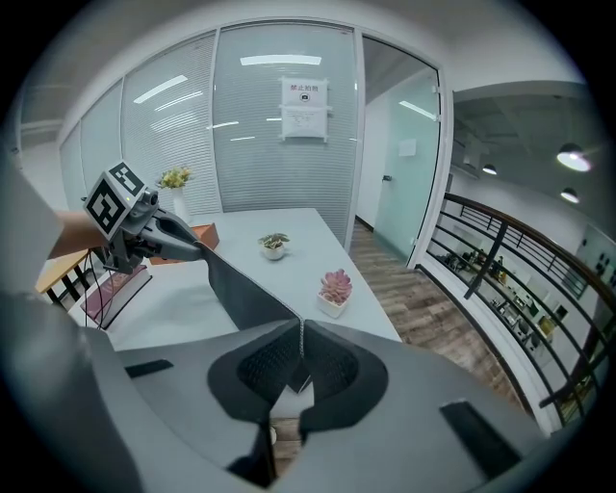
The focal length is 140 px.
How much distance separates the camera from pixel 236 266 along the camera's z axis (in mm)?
397

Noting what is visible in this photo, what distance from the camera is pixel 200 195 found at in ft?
3.292

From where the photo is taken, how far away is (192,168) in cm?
89.1

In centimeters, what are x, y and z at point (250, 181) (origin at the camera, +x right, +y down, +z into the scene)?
(-42.3, -51.5, 101.9)

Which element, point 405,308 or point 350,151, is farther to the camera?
point 405,308

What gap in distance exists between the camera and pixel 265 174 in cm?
101.0

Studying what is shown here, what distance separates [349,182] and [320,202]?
0.299 meters

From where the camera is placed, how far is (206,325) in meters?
0.225

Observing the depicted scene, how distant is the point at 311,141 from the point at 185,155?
0.990 m

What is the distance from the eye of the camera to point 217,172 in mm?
945

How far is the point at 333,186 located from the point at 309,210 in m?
0.375

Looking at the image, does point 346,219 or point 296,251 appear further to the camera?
point 346,219

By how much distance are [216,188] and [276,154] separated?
54.0cm

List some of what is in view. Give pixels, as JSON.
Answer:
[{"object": "mat", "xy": [244, 288]}]

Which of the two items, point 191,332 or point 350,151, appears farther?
point 350,151

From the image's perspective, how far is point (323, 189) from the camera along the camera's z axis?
1113 millimetres

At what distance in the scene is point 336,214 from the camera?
1.230m

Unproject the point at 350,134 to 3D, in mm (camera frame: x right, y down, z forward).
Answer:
(342, -869, 914)
